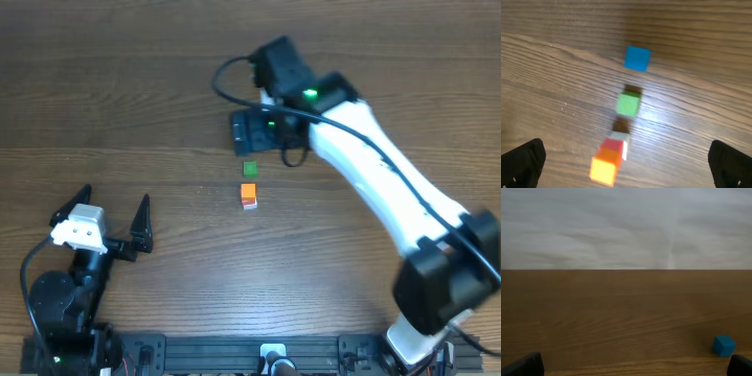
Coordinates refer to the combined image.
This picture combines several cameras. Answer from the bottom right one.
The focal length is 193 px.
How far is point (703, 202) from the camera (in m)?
0.585
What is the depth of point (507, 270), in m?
0.587
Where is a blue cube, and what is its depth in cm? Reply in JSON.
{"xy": [723, 345], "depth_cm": 33.3}
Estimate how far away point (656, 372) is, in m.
0.306
